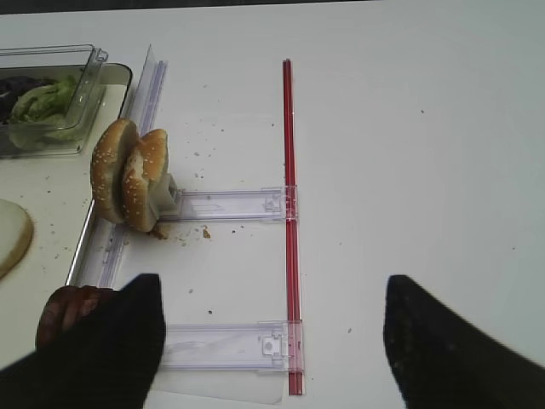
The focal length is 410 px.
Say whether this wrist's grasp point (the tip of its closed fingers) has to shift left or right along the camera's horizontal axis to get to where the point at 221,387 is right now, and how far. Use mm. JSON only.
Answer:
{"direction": "left", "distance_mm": 39}

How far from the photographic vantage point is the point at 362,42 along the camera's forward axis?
0.56 m

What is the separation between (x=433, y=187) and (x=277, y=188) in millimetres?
155

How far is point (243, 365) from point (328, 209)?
0.16 meters

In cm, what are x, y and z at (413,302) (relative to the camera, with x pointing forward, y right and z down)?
(9.9, 3.3, 2.6)

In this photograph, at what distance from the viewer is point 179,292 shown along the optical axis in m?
0.36

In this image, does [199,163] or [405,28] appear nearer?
[199,163]

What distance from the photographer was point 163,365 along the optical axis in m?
0.32

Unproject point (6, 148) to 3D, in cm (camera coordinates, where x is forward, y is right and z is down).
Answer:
(45.6, -29.2, -4.7)

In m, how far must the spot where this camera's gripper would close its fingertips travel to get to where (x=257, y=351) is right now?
0.23

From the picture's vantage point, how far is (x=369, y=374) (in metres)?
0.31

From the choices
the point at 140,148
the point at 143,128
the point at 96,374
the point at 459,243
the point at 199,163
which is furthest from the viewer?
the point at 143,128

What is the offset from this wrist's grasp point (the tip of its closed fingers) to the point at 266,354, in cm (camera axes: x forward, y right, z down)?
(20.6, -0.6, 9.3)

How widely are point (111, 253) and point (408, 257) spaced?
269 mm

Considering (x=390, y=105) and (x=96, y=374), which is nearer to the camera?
(x=96, y=374)

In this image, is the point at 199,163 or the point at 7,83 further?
the point at 7,83

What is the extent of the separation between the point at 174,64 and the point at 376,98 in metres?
0.27

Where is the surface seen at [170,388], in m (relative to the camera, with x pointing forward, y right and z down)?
(0.313, -0.078, 0.147)

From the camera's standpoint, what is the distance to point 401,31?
1.889 feet

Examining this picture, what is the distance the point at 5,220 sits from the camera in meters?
0.39

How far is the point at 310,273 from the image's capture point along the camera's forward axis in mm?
365

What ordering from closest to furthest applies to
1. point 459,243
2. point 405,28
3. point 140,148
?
point 140,148 < point 459,243 < point 405,28

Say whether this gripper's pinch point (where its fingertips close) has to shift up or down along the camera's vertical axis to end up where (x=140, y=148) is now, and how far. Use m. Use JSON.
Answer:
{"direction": "up", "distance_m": 0.069}

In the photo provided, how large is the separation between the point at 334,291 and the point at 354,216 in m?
0.08

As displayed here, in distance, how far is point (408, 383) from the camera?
0.333ft

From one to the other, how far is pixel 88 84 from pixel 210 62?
6.18 inches

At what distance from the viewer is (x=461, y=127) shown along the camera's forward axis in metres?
0.46
